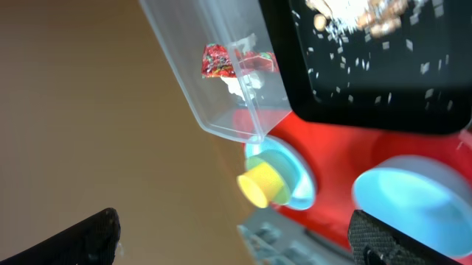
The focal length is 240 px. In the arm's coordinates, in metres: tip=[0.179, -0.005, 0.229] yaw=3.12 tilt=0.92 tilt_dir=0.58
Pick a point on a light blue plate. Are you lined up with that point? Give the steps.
Light blue plate: at (302, 199)
Where the gripper would land, going straight down: (448, 23)
Error right in the picture ~ -0.028 m
Error up in the picture ~ -0.374 m
Picture right, in the arm's axes = (cos(yaw), sin(yaw)) = (cos(3.12), sin(3.12)) = (-1.000, 0.022)
Picture up, in the arm's axes = (-sin(yaw), cos(yaw)) = (-0.022, -1.000)
Move = error right * picture right + error up * picture up = -0.028 * (-1.000, 0.022) + (-0.374) * (-0.022, -1.000) = (0.036, 0.373) m
Goal = tip + move = (0.179, -0.005) + (0.036, 0.373) = (0.215, 0.368) m
Length of the move = sqrt(0.036**2 + 0.373**2) = 0.375 m
Lined up (within 0.02 m)? 0.375 >= 0.02, so no
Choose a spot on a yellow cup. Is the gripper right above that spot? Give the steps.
Yellow cup: at (261, 183)
Where the gripper would land, going straight down: (448, 23)
Error right in the picture ~ -0.090 m
Error up in the picture ~ -0.304 m
Picture right, in the arm's axes = (cos(yaw), sin(yaw)) = (cos(3.12), sin(3.12)) = (-1.000, 0.022)
Picture up, in the arm's axes = (-sin(yaw), cos(yaw)) = (-0.022, -1.000)
Move = error right * picture right + error up * picture up = -0.090 * (-1.000, 0.022) + (-0.304) * (-0.022, -1.000) = (0.097, 0.302) m
Goal = tip + move = (0.179, -0.005) + (0.097, 0.302) = (0.276, 0.297) m
Length of the move = sqrt(0.097**2 + 0.302**2) = 0.317 m
Lined up (within 0.02 m)? 0.317 >= 0.02, so no
